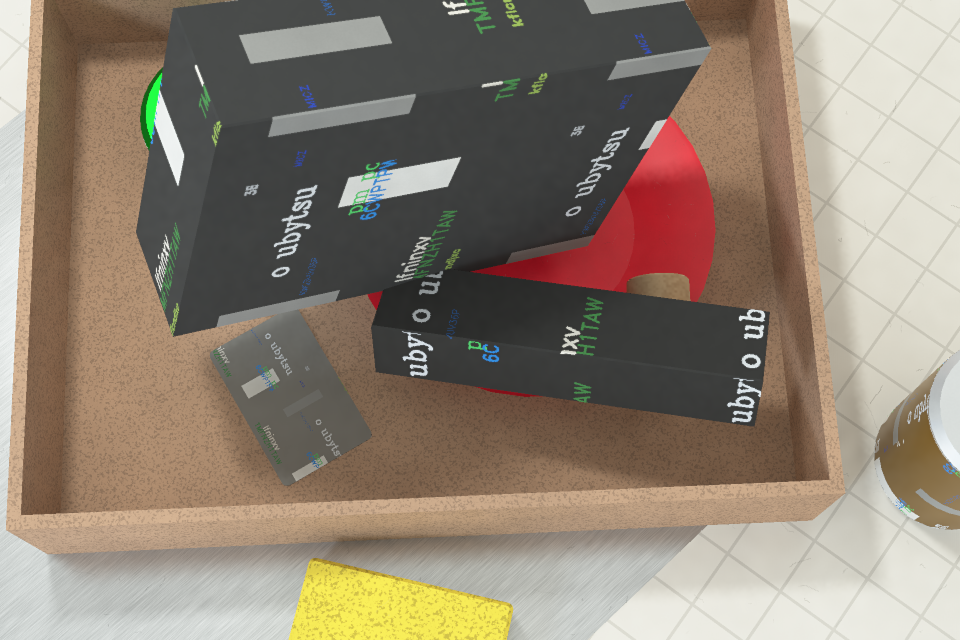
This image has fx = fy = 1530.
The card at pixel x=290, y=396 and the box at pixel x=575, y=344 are 172 mm apart.
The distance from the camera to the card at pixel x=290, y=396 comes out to 819 mm.
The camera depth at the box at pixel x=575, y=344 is 735 mm.
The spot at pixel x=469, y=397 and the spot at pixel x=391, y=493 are 66 mm apart.
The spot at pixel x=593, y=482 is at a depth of 807 mm.
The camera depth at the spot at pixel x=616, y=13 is 669 mm.
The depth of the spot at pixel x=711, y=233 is 831 mm.
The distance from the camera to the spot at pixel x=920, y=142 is 870 mm.
